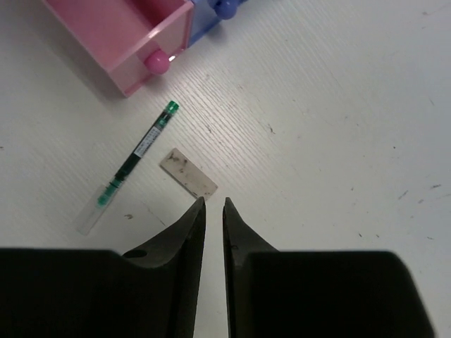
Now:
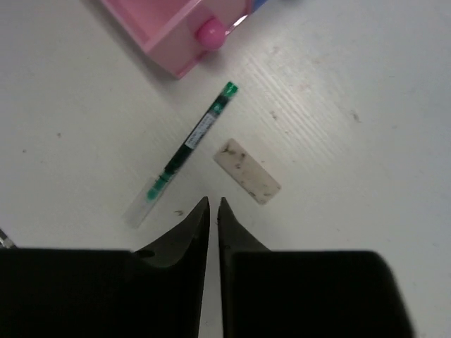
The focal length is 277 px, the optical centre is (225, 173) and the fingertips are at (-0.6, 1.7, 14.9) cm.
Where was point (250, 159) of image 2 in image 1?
[191, 164]
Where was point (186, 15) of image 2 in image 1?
[141, 46]
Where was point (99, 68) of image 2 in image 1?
[49, 87]
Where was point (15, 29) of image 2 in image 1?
out of view
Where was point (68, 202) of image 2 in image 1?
[10, 214]
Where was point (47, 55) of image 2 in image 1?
out of view
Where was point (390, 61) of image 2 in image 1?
[292, 89]
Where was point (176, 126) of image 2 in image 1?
[124, 138]
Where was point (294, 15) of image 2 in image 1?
[221, 51]
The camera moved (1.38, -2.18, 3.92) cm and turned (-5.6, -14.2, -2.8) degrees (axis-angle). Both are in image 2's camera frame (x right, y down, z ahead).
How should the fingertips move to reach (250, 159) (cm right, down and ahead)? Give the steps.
In image 1: (191, 164)
Lens distortion: small
Without the rotation = (191, 164) rotated by (5.6, 14.2, 2.8) degrees = (261, 137)
Disparity in y = 137 − 159 = -22 px
Pixels from centre = 137 − 173 = -36 px
Depth = (focal length × move down − pixels from centre × move ahead) / disparity = (277 × (-2.18) − (-36) × 3.92) / (-22) = (-603.86 − (-141.12)) / (-22) = -462.74 / (-22) = 21.0 cm
Right of the camera = (x − centre x) × depth / focal length = (250 − 225) × 21.0 / 277 = 1.9 cm
Down from the camera = (y − centre y) × depth / focal length = (159 − 173) × 21.0 / 277 = -1.1 cm
From the fingertips = (right, down, depth) − fingertips = (1.9, -1.1, 21.0) − (-0.6, 1.7, 14.9) = (2.5, -2.8, 6.1) cm
Between the fingers? no
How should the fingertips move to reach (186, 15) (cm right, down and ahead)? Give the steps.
In image 1: (141, 46)
Lens distortion: small
Without the rotation = (141, 46) rotated by (5.6, 14.2, 2.8) degrees = (217, 15)
Disparity in x = 217 − 186 = 31 px
Pixels from centre = 217 − 225 = -8 px
Depth = (focal length × move right − pixels from centre × move ahead) / disparity = (277 × 1.38 − (-8) × 3.92) / 31 = (382.26 − (-31.36)) / 31 = 413.62 / 31 = 13.3 cm
Right of the camera = (x − centre x) × depth / focal length = (186 − 225) × 13.3 / 277 = -1.9 cm
Down from the camera = (y − centre y) × depth / focal length = (15 − 173) × 13.3 / 277 = -7.6 cm
From the fingertips = (right, down, depth) − fingertips = (-1.9, -7.6, 13.3) − (-0.6, 1.7, 14.9) = (-1.3, -9.3, -1.6) cm
Between the fingers? no
